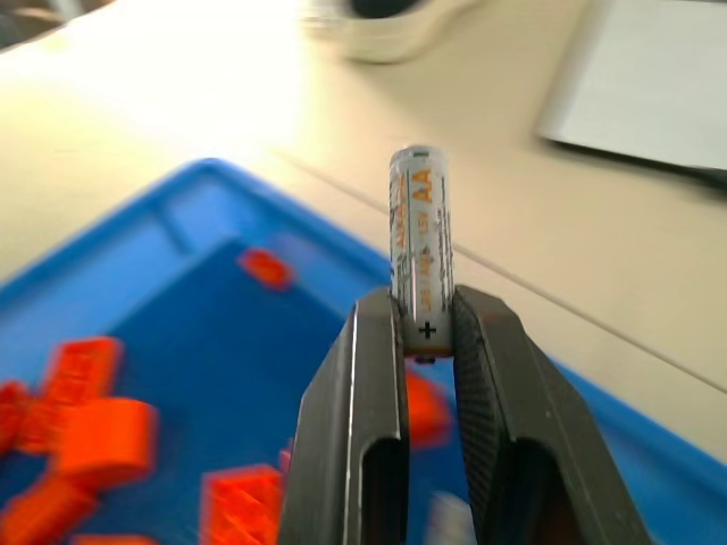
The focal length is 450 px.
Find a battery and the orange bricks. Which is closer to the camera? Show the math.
Battery: at (419, 244), depth: about 10.0 cm
Orange bricks: at (91, 425), depth: about 19.5 cm
Depths: 10.0 < 19.5
Closer: battery
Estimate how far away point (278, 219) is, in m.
0.236
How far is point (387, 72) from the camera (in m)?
0.403
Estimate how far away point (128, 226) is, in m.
0.242
